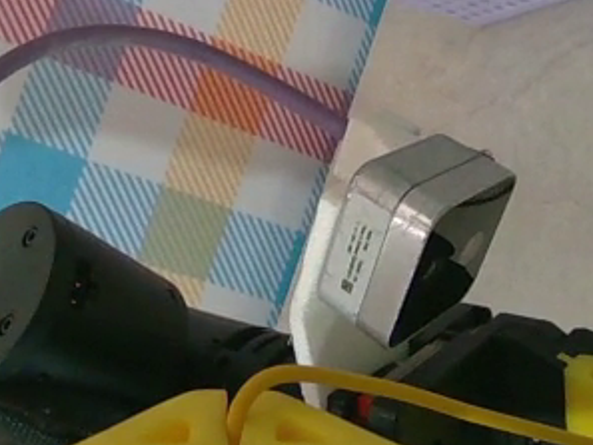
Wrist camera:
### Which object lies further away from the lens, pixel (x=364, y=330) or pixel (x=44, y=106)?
pixel (x=44, y=106)

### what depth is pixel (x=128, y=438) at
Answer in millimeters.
80

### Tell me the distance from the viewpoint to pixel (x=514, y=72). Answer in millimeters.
634

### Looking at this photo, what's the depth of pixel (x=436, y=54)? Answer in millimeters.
746

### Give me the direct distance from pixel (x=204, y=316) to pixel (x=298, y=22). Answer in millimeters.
664

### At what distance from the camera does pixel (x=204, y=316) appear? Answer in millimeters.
287

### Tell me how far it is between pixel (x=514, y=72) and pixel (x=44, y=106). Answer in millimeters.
463

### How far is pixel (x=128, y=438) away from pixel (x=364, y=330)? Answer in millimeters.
131

